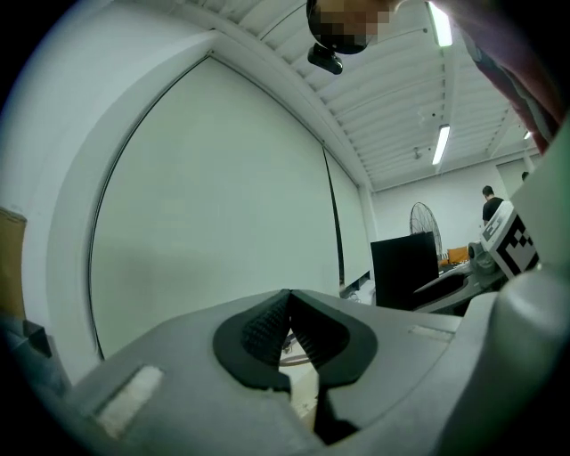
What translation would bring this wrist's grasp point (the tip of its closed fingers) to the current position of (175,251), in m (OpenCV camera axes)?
(-0.412, 0.041, 0.298)

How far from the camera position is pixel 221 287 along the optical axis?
0.510 meters

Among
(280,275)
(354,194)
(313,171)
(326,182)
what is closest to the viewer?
(280,275)

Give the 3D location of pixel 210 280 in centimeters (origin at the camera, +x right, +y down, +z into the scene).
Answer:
(-30.2, 22.4, 48.2)

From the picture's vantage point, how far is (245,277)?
0.602 meters

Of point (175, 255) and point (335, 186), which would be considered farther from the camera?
point (335, 186)

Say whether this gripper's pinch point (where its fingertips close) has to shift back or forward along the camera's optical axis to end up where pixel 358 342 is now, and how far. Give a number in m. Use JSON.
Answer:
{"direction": "back", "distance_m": 0.060}

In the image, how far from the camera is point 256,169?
2.528ft

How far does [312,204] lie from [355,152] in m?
2.015

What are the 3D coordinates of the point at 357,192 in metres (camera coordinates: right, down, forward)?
(1.631, -0.748, 2.774)

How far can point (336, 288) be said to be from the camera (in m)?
1.239

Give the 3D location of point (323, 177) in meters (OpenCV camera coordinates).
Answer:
(0.454, -0.571, 1.503)

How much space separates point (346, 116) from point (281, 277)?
7.496ft

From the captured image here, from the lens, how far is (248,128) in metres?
0.774

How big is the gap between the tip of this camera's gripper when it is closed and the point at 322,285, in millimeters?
1107

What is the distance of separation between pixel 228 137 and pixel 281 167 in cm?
42.9

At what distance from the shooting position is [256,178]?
2.501ft

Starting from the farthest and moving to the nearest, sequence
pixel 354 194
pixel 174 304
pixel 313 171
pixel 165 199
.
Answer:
pixel 354 194 > pixel 313 171 > pixel 165 199 > pixel 174 304

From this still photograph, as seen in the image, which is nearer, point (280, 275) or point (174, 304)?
point (174, 304)

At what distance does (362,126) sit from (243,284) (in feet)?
8.549

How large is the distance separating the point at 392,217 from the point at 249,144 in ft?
11.973

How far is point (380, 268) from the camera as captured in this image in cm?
74.5

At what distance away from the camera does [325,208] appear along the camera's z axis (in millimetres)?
1355

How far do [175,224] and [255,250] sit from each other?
37.9cm

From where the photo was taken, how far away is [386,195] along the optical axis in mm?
3071

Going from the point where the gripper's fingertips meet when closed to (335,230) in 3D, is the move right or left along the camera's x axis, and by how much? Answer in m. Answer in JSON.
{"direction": "right", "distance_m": 0.547}
